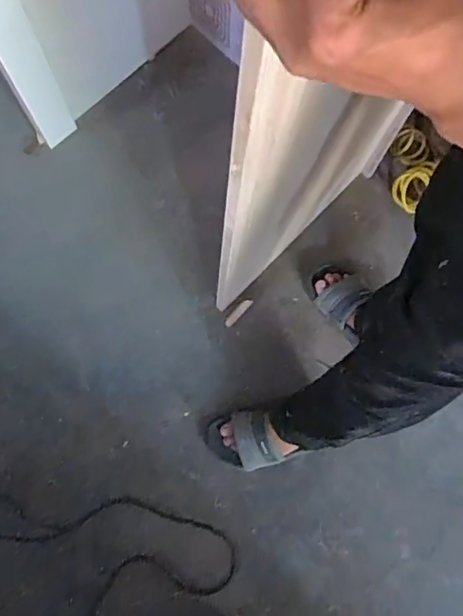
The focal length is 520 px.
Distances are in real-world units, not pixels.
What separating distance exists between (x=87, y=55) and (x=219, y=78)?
30.2 cm

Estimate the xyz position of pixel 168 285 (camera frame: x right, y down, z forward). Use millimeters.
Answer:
(-137, -49, 1135)

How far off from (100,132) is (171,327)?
497mm

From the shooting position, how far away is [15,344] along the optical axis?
1102 mm

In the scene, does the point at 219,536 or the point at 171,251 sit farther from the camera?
the point at 171,251

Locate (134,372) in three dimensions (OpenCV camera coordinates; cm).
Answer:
(-20.3, 13.6, 110.2)

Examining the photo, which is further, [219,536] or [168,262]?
[168,262]

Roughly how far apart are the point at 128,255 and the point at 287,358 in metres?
0.415

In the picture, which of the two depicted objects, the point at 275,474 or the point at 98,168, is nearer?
the point at 275,474

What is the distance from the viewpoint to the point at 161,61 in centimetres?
126.0

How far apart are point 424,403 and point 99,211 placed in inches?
32.89

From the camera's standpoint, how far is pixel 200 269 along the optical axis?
1.135 metres

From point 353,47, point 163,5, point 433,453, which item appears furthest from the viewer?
point 163,5

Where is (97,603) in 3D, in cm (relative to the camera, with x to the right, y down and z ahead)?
(-24.1, 53.4, 94.4)

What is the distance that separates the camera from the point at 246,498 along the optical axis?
3.428ft

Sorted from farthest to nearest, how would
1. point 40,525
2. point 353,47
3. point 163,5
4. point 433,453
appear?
1. point 163,5
2. point 433,453
3. point 40,525
4. point 353,47

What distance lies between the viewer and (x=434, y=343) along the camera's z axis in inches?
19.56

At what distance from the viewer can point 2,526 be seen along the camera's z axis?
0.964 m

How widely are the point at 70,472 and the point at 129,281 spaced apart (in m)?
0.408

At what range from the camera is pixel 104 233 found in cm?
117.6

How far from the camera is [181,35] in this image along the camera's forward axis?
4.143ft

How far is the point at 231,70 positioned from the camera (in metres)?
1.259

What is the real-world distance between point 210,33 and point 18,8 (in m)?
0.428
